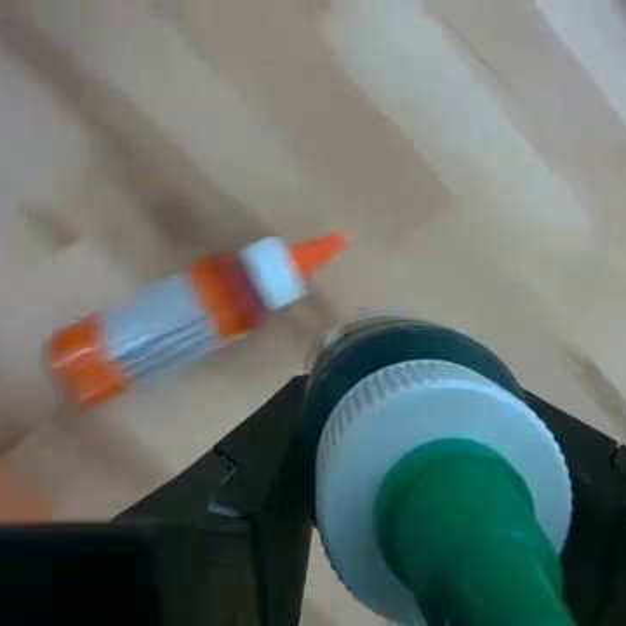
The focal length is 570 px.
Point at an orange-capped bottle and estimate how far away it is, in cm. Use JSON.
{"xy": [193, 312], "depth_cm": 20.9}
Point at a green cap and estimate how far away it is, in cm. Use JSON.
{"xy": [468, 550], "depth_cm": 5.3}
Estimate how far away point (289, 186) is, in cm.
24.6
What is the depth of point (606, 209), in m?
0.270
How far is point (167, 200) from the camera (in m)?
0.238
